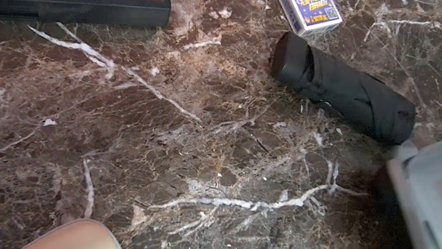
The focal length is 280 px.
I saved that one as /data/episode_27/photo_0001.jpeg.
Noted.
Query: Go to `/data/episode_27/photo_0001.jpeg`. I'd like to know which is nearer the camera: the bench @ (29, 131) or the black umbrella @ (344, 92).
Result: The bench is the nearer one.
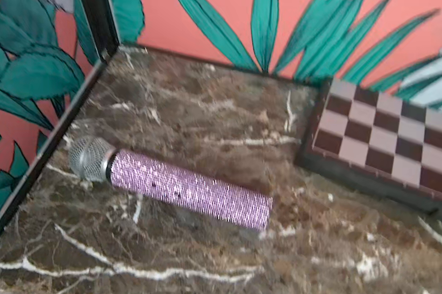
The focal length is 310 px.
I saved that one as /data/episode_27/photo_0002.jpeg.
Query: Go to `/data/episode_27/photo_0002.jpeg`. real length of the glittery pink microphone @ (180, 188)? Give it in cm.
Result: It's about 22.8 centimeters long.
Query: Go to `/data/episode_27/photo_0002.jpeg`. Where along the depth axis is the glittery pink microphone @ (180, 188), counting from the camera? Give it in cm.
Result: Somewhere near 34.0 centimeters.
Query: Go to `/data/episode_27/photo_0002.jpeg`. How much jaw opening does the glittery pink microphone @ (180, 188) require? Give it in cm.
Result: The glittery pink microphone @ (180, 188): about 3.9 centimeters.
